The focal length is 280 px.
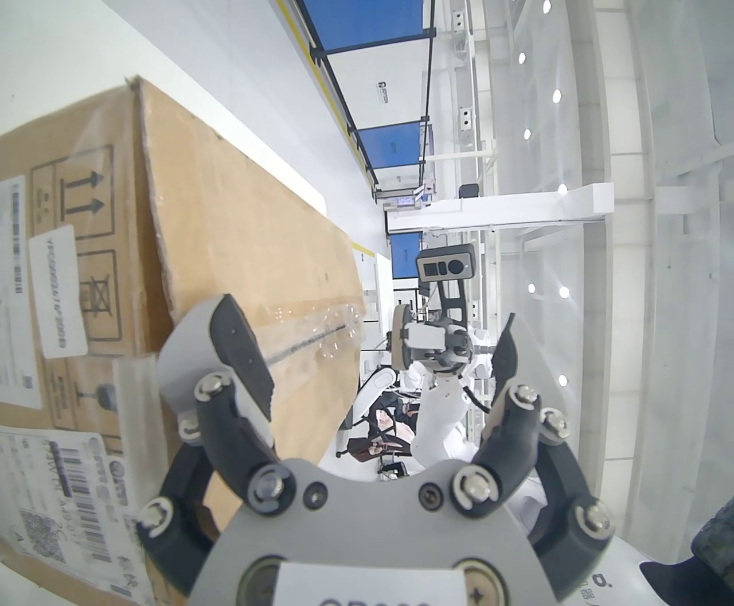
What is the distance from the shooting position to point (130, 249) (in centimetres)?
9.3

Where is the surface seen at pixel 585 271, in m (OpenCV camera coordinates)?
(3.833, -0.580, 4.853)

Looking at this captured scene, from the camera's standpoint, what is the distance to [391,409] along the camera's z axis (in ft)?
9.656

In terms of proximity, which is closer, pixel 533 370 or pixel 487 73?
pixel 533 370

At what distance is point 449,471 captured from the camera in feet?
0.203

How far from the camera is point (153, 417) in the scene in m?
0.096

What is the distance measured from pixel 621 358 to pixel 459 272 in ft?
18.136

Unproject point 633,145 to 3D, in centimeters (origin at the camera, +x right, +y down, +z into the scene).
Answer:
(396.3, -241.4, 384.0)

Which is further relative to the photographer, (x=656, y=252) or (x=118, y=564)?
(x=656, y=252)

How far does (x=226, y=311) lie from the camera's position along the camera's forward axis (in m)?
0.101

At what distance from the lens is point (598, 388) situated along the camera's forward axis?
465.0 cm

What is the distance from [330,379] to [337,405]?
4.3 centimetres

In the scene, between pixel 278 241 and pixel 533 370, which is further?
pixel 278 241

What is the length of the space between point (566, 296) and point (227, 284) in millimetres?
6396

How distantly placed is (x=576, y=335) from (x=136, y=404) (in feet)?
20.626

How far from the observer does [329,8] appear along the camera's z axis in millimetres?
2105

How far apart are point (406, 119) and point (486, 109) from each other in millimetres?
2852

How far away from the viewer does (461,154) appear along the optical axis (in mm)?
5500

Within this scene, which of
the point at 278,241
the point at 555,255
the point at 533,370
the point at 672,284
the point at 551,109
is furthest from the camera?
the point at 555,255

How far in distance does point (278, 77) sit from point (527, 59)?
5522 millimetres

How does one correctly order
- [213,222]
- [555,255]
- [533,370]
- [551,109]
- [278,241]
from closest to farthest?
[533,370] < [213,222] < [278,241] < [551,109] < [555,255]

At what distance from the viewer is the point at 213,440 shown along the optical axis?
0.067 meters

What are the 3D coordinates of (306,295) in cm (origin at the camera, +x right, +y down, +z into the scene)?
(-5.5, -0.6, 22.3)
